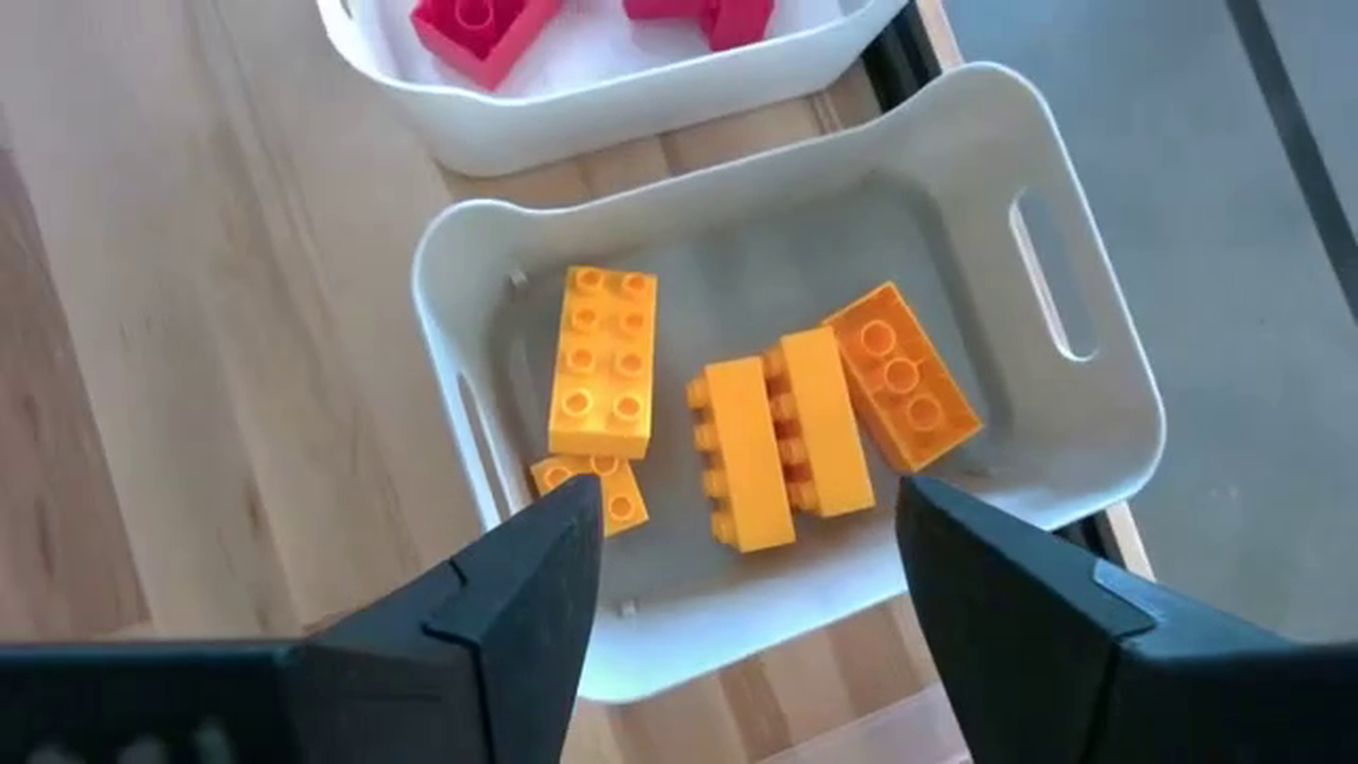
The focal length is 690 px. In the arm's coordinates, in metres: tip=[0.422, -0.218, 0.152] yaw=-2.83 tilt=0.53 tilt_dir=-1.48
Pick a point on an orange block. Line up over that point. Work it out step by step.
Orange block: pixel (620, 512)
Going straight down, the gripper lands at: (667, 495)
Offset right in the image ≈ -0.018 m
Offset up in the image ≈ -0.006 m
Image right, in the arm's axes = (cos(yaw), sin(yaw)) = (cos(-2.83), sin(-2.83)) = (-0.952, -0.307)
Image up, in the arm's axes = (-sin(yaw), cos(yaw)) = (0.307, -0.952)
Move = offset right · image right + offset up · image up = -0.018 · (-0.952, -0.307) + (-0.006) · (0.307, -0.952) = (0.015, 0.011) m
Goal = tip + move = (0.422, -0.218) + (0.015, 0.011) = (0.437, -0.207) m
Length of the move = √(0.015² + 0.011²) = 0.019 m
Lined up before moving (within 0.02 m)? 0.019 < 0.02, so yes
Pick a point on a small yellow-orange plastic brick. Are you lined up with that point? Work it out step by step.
Small yellow-orange plastic brick: pixel (728, 400)
Going straight down, the gripper lands at: (667, 495)
Offset right in the image ≈ 0.018 m
Offset up in the image ≈ 0.032 m
Image right, in the arm's axes = (cos(yaw), sin(yaw)) = (cos(-2.83), sin(-2.83)) = (-0.952, -0.307)
Image up, in the arm's axes = (-sin(yaw), cos(yaw)) = (0.307, -0.952)
Move = offset right · image right + offset up · image up = 0.018 · (-0.952, -0.307) + 0.032 · (0.307, -0.952) = (-0.007, -0.036) m
Goal = tip + move = (0.422, -0.218) + (-0.007, -0.036) = (0.415, -0.254) m
Length of the move = √((-0.007)² + (-0.036)²) = 0.037 m
Lined up (within 0.02 m)? 0.037 ≥ 0.02, so no
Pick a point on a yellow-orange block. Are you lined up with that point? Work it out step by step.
Yellow-orange block: pixel (921, 421)
Going straight down, the gripper lands at: (667, 495)
Offset right in the image ≈ 0.093 m
Offset up in the image ≈ 0.027 m
Image right, in the arm's axes = (cos(yaw), sin(yaw)) = (cos(-2.83), sin(-2.83)) = (-0.952, -0.307)
Image up, in the arm's axes = (-sin(yaw), cos(yaw)) = (0.307, -0.952)
Move = offset right · image right + offset up · image up = 0.093 · (-0.952, -0.307) + 0.027 · (0.307, -0.952) = (-0.080, -0.054) m
Goal = tip + move = (0.422, -0.218) + (-0.080, -0.054) = (0.342, -0.272) m
Length of the move = √((-0.080)² + (-0.054)²) = 0.097 m
Lined up (within 0.02 m)? 0.097 ≥ 0.02, so no
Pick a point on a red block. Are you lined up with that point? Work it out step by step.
Red block: pixel (478, 32)
Going straight down, the gripper lands at: (667, 495)
Offset right in the image ≈ -0.072 m
Offset up in the image ≈ 0.164 m
Image right, in the arm's axes = (cos(yaw), sin(yaw)) = (cos(-2.83), sin(-2.83)) = (-0.952, -0.307)
Image up, in the arm's axes = (-sin(yaw), cos(yaw)) = (0.307, -0.952)
Move = offset right · image right + offset up · image up = -0.072 · (-0.952, -0.307) + 0.164 · (0.307, -0.952) = (0.119, -0.134) m
Goal = tip + move = (0.422, -0.218) + (0.119, -0.134) = (0.541, -0.352) m
Length of the move = √(0.119² + (-0.134)²) = 0.179 m
Lined up (within 0.02 m)? 0.179 ≥ 0.02, so no
